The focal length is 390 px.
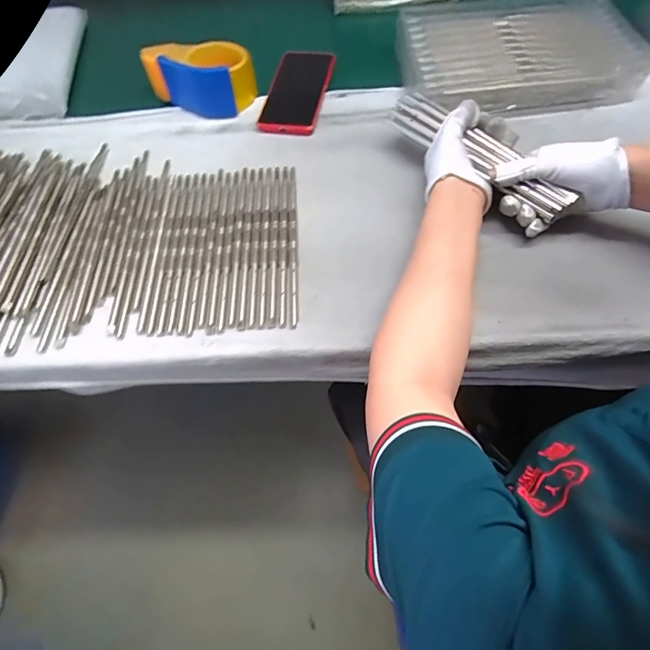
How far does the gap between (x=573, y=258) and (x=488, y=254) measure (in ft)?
0.29

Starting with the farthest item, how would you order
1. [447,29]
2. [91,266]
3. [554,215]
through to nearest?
[447,29]
[91,266]
[554,215]

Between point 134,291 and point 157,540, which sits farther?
point 157,540

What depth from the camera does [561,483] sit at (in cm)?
22.9

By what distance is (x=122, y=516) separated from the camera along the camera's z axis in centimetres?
102.7

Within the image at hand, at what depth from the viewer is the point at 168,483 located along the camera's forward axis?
3.463 ft

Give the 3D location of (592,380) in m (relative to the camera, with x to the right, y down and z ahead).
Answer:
(0.280, 0.058, 0.413)

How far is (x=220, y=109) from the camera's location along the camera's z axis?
0.53 metres

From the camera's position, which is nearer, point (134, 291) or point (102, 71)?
point (134, 291)

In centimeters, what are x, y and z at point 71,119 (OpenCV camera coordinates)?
(-33.6, -27.3, 52.2)

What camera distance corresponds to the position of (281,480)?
1054 mm

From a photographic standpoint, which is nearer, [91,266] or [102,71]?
[91,266]

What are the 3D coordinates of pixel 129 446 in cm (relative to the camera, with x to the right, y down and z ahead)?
(-53.2, 33.2, 107.2)

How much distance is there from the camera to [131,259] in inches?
16.71

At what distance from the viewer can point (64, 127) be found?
0.51m

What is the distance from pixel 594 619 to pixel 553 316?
0.28m

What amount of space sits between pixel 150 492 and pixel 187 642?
351 millimetres

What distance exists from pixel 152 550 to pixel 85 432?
1.176ft

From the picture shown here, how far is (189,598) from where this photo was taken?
0.95 meters

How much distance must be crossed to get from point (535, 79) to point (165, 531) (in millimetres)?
1194

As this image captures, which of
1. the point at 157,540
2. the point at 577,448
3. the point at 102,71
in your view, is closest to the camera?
the point at 577,448

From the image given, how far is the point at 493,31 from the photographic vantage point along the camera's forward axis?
519 millimetres

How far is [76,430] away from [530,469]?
1.15 meters
